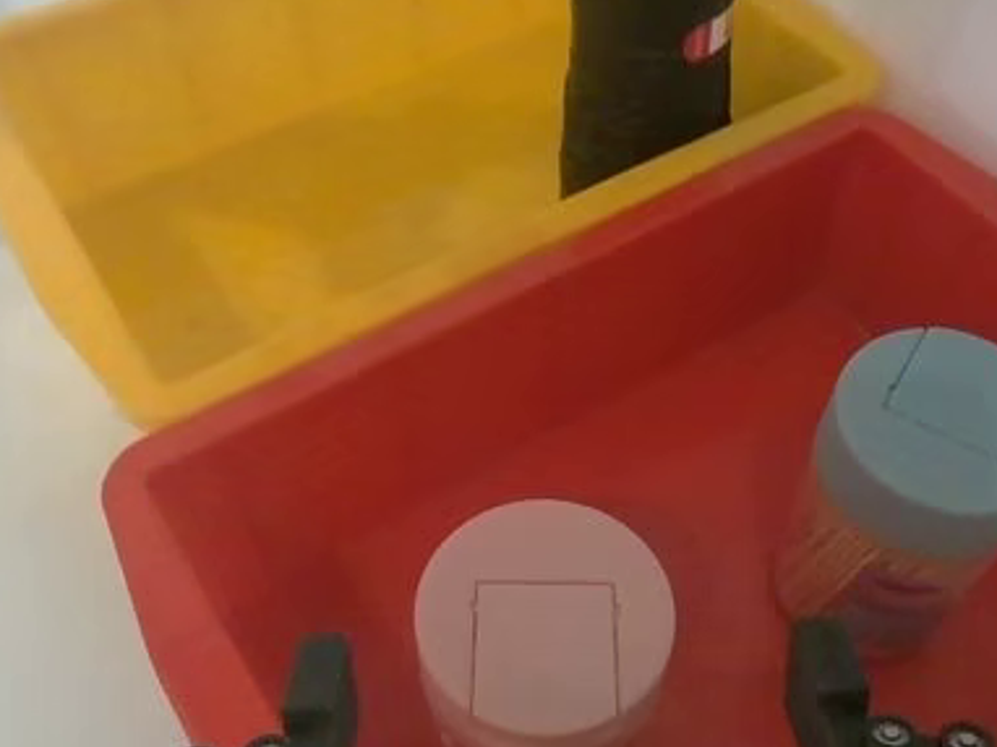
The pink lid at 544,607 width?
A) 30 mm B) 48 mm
B)

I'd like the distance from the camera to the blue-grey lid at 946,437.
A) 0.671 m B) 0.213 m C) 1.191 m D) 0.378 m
B)

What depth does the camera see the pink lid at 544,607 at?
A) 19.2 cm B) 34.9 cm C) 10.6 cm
A)

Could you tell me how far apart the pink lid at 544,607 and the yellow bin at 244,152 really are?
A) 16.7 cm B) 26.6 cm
B)

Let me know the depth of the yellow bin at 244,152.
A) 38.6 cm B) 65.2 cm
A)

